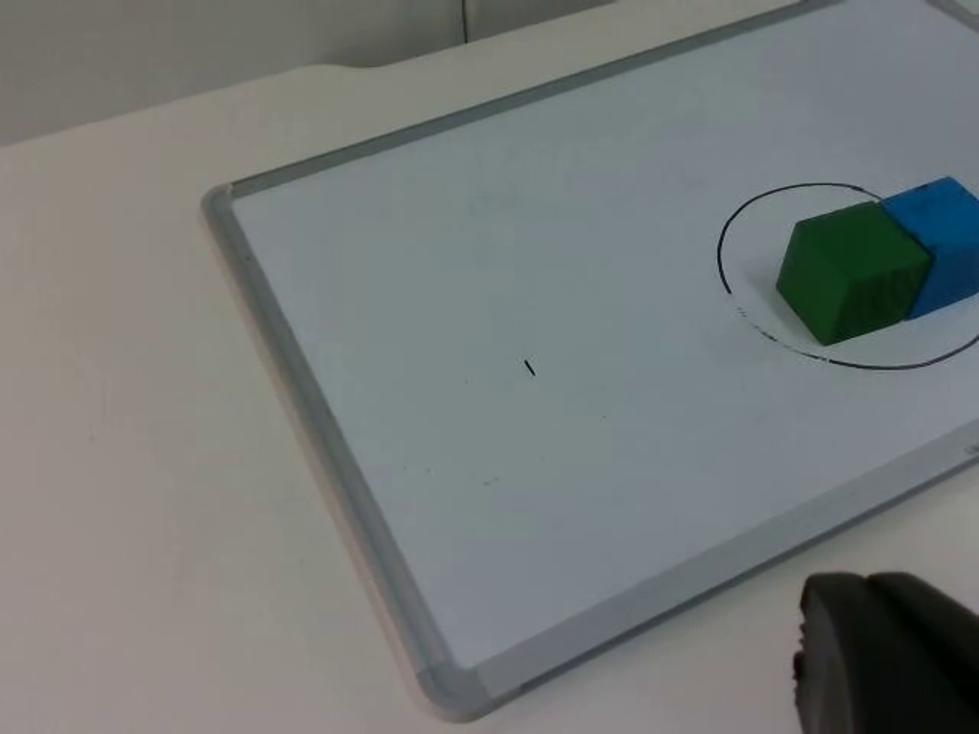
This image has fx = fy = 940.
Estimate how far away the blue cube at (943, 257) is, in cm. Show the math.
Real size ≈ 6.7 cm
Opposite edges: (926, 183), (954, 302)
Size in pixels = sqrt((954 - 926)^2 + (302 - 183)^2) = 122 px
Depth = focal length * real size / size in pixels = 940 * 6.7 / 122 = 51.6 cm
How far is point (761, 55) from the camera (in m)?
0.700
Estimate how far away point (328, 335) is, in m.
0.532
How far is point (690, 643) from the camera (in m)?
0.407
